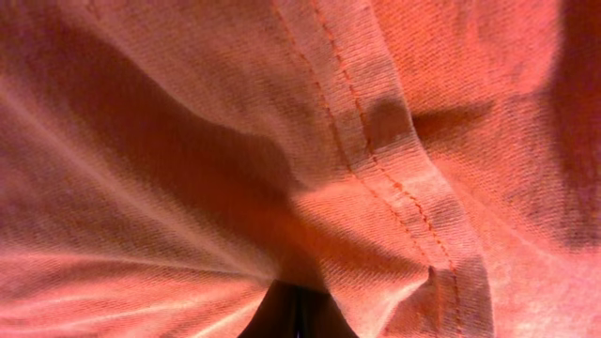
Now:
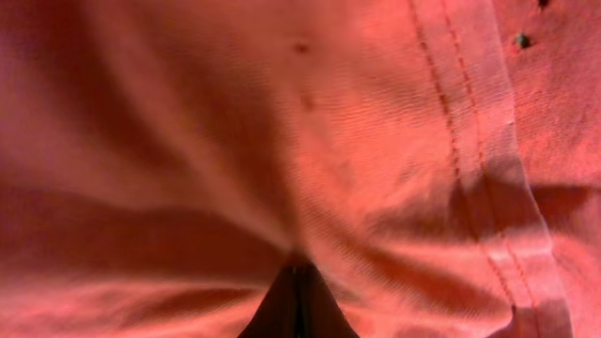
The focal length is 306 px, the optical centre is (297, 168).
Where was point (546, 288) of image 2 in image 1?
[470, 236]
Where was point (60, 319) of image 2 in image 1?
out of view
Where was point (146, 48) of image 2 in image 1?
out of view
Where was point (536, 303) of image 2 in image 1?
[463, 254]
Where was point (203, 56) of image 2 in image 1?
out of view
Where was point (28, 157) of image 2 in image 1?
out of view
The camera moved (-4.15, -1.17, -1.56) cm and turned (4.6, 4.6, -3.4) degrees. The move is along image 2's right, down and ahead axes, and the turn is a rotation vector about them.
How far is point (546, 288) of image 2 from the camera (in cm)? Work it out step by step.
Match in image 1: (470, 236)
Lens distortion: small
With the camera's turn undone = (470, 236) rotated by (-4.6, -4.6, 3.4) degrees = (437, 268)
Shift in x = 437 − 546 = -109 px
Pixels from centre = 437 − 297 = 140 px
Depth = (focal length × move right − pixels from centre × move ahead) ÷ shift = (306 × (-4.15) − 140 × (-1.56)) ÷ (-109) = (-1269.9 − (-218.4)) ÷ (-109) = -1051.5 ÷ (-109) = 9.6 cm
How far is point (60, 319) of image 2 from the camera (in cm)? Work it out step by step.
Match in image 1: out of view, so can't triangulate
Estimated depth ≈ 10.3 cm
